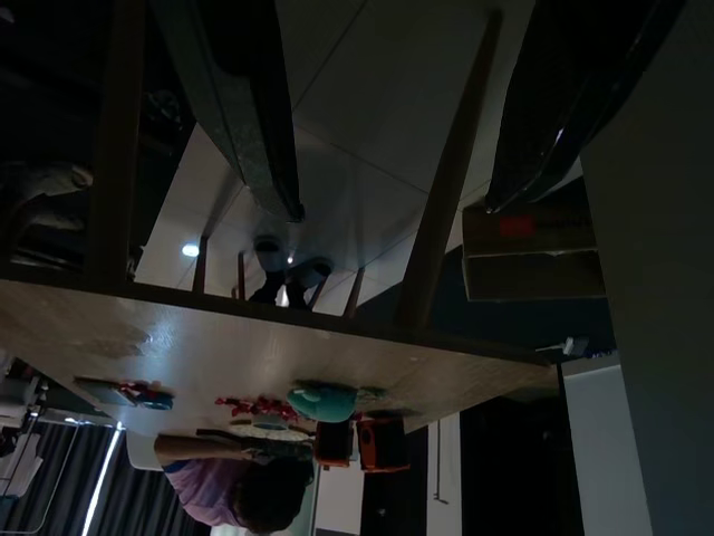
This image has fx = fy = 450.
Q: Measure the spot at pixel (634, 55) to the spot at pixel (296, 212), straight line. I need it in centimetres.
A: Close to 6.4 cm.
Q: Camera distance of the spot at pixel (551, 158)? I need it in centimetres.
A: It's roughly 7.8 cm from the lens.
Q: What's the range from the camera to the spot at pixel (515, 144)? I need it in centimetres.
A: 9.0 cm from the camera.
Q: Is the spot at pixel (431, 341) nearer the camera than the spot at pixel (437, 237) is?
A: Yes.
Q: Could you check if the spot at pixel (249, 400) is closer to the camera than 30 cm?
A: No.
